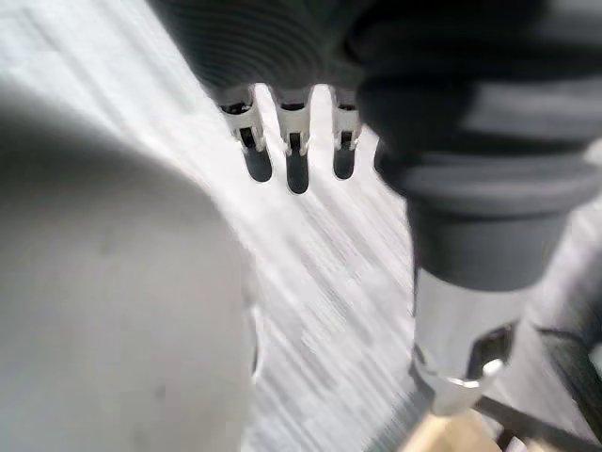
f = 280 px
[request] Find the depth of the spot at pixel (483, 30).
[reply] 4.3 centimetres
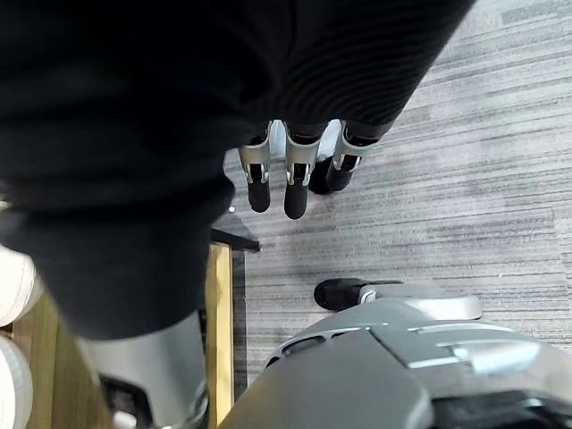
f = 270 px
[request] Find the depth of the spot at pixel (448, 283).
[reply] 48.3 centimetres
